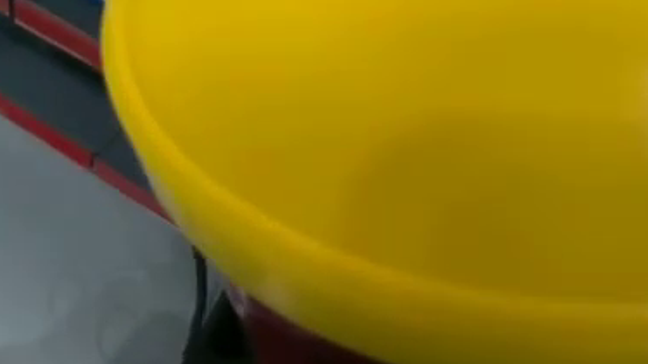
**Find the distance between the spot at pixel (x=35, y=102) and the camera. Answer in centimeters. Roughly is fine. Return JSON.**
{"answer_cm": 129}

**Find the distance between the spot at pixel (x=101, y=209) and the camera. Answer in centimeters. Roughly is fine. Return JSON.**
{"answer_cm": 128}

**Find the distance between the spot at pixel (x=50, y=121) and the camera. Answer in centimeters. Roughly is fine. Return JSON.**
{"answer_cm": 126}

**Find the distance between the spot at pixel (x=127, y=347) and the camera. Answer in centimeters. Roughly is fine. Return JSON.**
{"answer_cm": 116}

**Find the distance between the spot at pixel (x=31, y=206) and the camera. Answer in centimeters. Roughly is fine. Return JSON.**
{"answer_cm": 130}

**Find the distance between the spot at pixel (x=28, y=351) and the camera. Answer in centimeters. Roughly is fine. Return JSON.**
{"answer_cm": 117}

